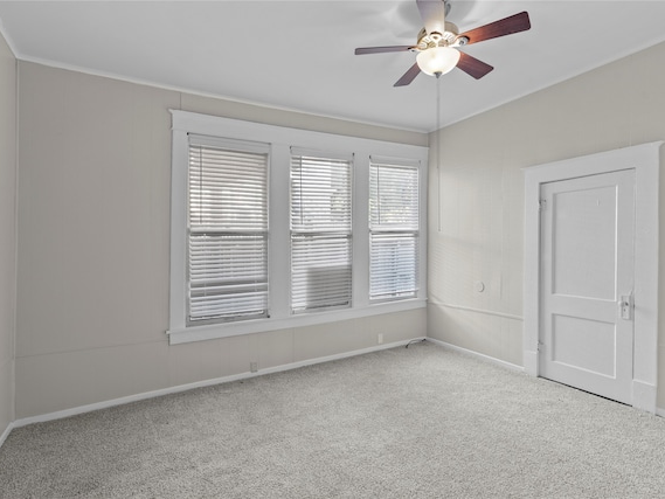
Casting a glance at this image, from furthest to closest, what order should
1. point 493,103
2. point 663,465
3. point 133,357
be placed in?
point 493,103 → point 133,357 → point 663,465

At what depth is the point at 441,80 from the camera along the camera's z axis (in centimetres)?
360

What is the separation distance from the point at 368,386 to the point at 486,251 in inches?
78.8

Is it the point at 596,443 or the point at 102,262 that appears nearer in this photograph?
the point at 596,443

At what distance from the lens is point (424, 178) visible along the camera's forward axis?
5228 millimetres

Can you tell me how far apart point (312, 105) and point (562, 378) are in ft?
12.1

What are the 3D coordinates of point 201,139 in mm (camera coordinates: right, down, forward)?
(-1237, -1041, 3802)

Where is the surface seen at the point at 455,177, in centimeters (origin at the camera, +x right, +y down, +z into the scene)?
(151, -89, 485)

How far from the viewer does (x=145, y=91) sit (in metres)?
3.58

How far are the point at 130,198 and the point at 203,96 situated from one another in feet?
3.91

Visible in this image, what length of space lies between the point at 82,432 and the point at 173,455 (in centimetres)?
86

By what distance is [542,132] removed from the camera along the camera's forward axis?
382 cm

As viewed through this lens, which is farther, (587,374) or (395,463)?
(587,374)

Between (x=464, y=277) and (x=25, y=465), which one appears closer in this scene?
(x=25, y=465)

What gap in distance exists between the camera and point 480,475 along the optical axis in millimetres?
2334

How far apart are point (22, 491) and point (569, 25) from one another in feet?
14.7

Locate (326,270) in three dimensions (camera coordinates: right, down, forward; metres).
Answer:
(-0.06, 0.24, 4.57)

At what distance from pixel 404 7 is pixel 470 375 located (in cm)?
332

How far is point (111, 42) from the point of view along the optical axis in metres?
2.94

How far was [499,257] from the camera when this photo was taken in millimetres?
4291

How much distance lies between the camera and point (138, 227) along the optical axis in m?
3.56

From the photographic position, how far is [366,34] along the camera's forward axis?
2819mm

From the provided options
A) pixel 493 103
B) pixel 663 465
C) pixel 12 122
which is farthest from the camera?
pixel 493 103
